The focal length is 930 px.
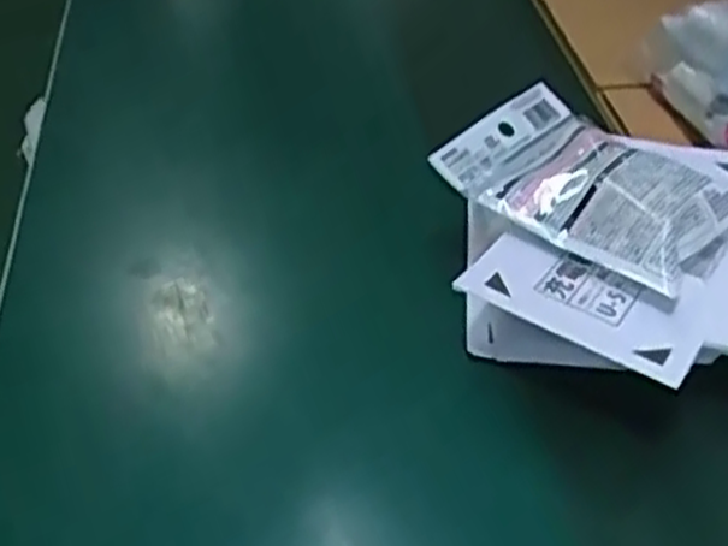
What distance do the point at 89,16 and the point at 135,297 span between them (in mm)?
279

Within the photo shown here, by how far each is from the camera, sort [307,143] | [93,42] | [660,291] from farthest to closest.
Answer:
[307,143] > [93,42] > [660,291]

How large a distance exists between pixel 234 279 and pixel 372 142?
0.201 meters

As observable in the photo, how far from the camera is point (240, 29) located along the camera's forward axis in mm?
816

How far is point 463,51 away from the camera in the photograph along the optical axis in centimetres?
83.3

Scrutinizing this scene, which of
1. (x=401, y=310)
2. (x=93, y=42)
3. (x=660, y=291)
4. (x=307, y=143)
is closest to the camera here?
(x=660, y=291)

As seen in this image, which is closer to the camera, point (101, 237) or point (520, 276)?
point (520, 276)

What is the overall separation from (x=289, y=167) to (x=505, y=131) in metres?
0.444

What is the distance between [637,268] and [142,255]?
585 millimetres

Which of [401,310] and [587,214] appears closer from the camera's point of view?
[587,214]

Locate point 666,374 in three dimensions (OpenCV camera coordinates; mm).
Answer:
(123, 42, 383)

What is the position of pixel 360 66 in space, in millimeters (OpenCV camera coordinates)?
(-3, -182, 819)

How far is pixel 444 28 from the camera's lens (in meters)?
0.815

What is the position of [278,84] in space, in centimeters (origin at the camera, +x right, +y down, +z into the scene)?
(-7.8, -17.3, 84.8)

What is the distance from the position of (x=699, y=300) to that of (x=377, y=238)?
54.9 centimetres

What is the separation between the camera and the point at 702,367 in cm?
44.9

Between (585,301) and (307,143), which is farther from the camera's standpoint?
(307,143)

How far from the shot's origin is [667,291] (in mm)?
408

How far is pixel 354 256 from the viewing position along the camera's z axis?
37.80 inches

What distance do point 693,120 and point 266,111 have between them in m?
0.420

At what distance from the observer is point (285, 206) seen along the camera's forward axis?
3.002ft

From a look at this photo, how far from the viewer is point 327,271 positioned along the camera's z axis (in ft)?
3.160

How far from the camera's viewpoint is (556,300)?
1.367 ft
